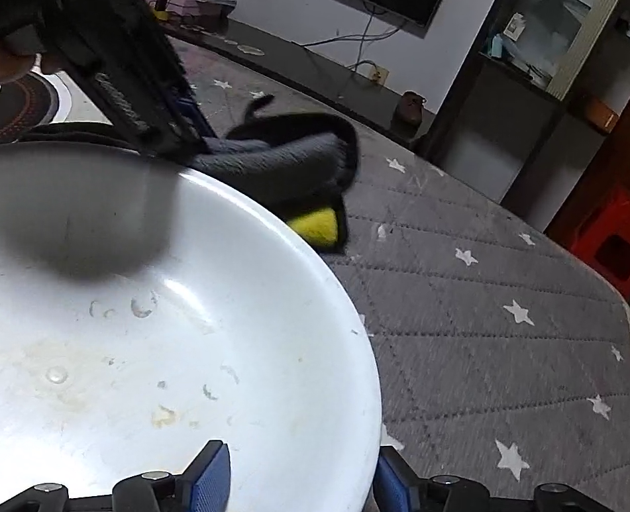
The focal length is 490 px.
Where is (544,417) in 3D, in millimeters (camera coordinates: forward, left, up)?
(254, -134, -89)

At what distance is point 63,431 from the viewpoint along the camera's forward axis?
150 mm

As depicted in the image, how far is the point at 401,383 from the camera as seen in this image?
0.772ft

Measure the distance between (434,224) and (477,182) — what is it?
189.6 centimetres

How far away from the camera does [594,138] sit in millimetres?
1837

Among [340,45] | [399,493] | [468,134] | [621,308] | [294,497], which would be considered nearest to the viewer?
[399,493]

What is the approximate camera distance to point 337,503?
11.5 centimetres

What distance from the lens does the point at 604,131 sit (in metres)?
1.719

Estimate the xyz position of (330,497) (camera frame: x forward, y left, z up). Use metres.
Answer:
(0.117, -0.004, -0.062)

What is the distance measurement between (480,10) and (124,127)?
2.174m

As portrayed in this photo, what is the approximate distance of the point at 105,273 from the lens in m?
0.212

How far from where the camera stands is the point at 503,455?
0.725ft

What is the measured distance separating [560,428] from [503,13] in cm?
174.1

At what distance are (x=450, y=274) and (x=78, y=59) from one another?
26.7 centimetres

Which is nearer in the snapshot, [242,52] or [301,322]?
[301,322]

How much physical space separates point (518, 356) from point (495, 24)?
167.7 cm

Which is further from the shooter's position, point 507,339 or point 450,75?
point 450,75

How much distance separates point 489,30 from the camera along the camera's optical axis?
5.234 ft

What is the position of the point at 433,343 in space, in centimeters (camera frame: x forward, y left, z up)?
(27.1, -6.7, -4.8)

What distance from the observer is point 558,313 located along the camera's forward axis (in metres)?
0.360

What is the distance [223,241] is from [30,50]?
12.9cm

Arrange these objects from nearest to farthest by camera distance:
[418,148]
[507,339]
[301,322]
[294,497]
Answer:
[294,497] → [301,322] → [507,339] → [418,148]

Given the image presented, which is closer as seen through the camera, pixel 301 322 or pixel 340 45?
pixel 301 322
